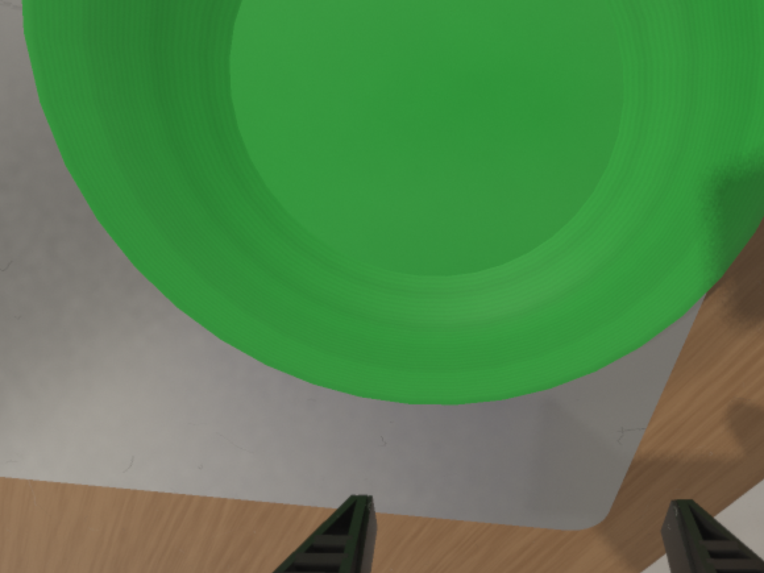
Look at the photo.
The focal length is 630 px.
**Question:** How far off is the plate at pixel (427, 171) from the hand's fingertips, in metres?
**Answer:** Roughly 0.111 meters.

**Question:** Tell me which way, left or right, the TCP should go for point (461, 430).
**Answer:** I'm going with left.

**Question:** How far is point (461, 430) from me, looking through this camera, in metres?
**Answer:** Point (461, 430) sits about 0.276 meters away.

